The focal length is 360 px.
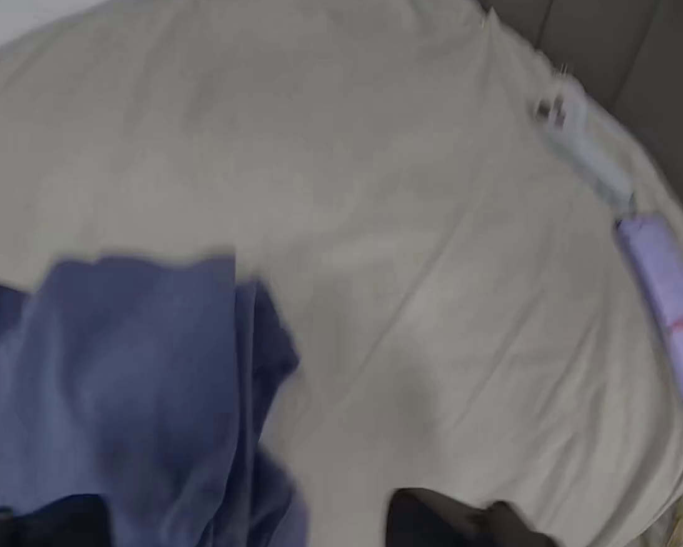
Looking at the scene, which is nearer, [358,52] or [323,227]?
[323,227]

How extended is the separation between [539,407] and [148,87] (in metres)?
0.402

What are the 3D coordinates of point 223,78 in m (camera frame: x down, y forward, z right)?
(-0.189, 0.296, -0.099)

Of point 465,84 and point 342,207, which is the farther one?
point 465,84

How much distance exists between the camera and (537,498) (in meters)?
0.149

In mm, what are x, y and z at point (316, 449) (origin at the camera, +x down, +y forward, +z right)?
(78, 146, -9)

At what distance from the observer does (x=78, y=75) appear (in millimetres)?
307

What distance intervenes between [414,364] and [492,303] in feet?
0.221

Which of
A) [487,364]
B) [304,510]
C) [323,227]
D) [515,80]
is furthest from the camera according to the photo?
[515,80]

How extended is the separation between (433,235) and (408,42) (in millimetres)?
306

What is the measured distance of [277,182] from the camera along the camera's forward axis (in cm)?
22.7

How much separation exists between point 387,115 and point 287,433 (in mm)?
253

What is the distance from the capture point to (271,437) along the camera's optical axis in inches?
5.75

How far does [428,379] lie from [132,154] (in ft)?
0.824

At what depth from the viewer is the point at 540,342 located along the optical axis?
0.648 feet

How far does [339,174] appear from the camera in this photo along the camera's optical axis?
23.9 centimetres

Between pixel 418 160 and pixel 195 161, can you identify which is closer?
pixel 195 161

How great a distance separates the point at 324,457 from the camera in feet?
0.475

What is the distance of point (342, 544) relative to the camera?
0.412ft

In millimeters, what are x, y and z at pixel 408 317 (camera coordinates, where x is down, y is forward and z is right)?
(23, 189, 36)

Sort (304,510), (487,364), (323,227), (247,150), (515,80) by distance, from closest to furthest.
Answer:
(304,510) < (487,364) < (323,227) < (247,150) < (515,80)

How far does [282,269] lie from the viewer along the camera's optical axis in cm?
19.3

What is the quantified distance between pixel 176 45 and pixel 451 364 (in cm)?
43.4
